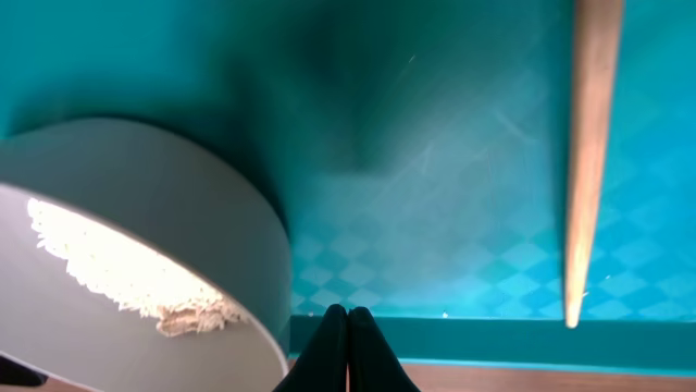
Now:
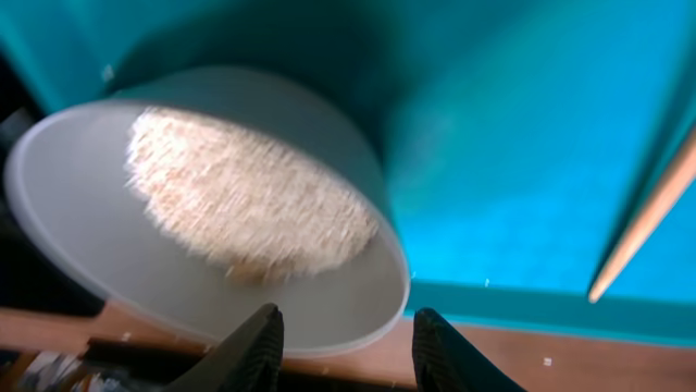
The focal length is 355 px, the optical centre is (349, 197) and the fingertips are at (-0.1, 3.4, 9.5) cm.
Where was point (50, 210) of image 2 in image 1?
out of view
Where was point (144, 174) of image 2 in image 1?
[50, 240]
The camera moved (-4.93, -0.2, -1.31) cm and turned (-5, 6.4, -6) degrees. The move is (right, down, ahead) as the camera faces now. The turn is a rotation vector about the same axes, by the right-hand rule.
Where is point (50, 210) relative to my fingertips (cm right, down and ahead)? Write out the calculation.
Match in image 1: out of view, so can't triangulate
Depth by eye ≈ 10.9 cm
Right of the camera = (x - centre x) × depth / focal length = (50 - 349) × 10.9 / 355 = -9.2 cm
Down from the camera = (y - centre y) × depth / focal length = (210 - 197) × 10.9 / 355 = 0.4 cm
From the fingertips = (right, down, depth) - fingertips = (-9.2, 0.4, 10.9) - (-0.1, 3.4, 9.5) = (-9.1, -3.0, 1.4) cm
Between the fingers? no
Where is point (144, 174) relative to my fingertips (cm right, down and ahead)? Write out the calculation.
Match in image 1: (50, 240)
Lens distortion: small
With the camera's turn undone = (50, 240) rotated by (5, -6.4, 6) degrees = (-26, 175)
Parallax in x = -26 - 144 = -170 px
Pixels from centre = -26 - 349 = -375 px
Depth = (focal length × move right - pixels from centre × move ahead) / parallax = (355 × (-4.93) - (-375) × (-1.31)) / (-170) = (-1750.15 - 491.25) / (-170) = -2241.4 / (-170) = 13.2 cm
Right of the camera = (x - centre x) × depth / focal length = (144 - 349) × 13.2 / 355 = -7.6 cm
Down from the camera = (y - centre y) × depth / focal length = (174 - 197) × 13.2 / 355 = -0.9 cm
From the fingertips = (right, down, depth) - fingertips = (-7.6, -0.9, 13.2) - (-0.1, 3.4, 9.5) = (-7.5, -4.3, 3.7) cm
Between the fingers? no
